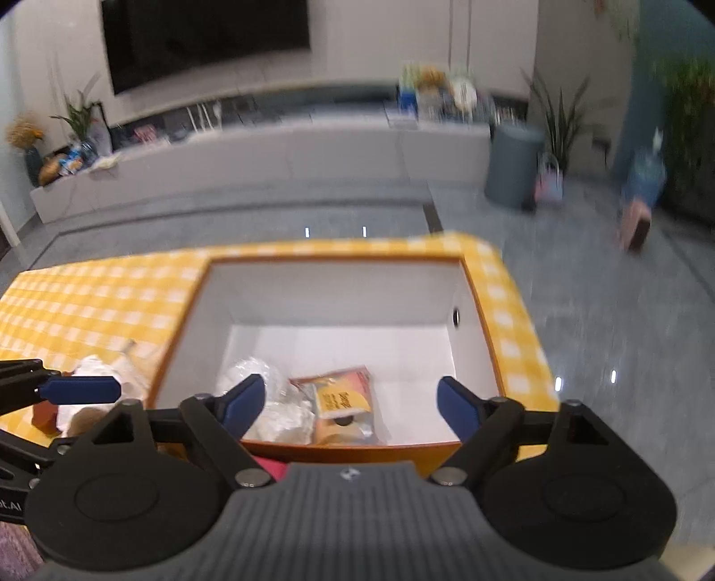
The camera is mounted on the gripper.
### Quick one: depth of the surface at (501, 96), in m? Roughly is fine.
1.4 meters

### the silver-and-yellow snack packet seen at (341, 397) vs the grey floor seen at (626, 313), which is further away
the grey floor

### Range to the surface at (537, 313), in m? Roughly is fine.
1.0 meters

### The surface at (247, 74): more than 0.9 meters from the lens or not? Reply YES or NO.
YES

### The surface at (191, 236) or the surface at (330, 286): which one is farther away from the camera?
the surface at (191, 236)

### How distant is the grey floor seen at (626, 313) from the silver-and-yellow snack packet seen at (341, 397), in m? Roughly is fine.
1.2 meters

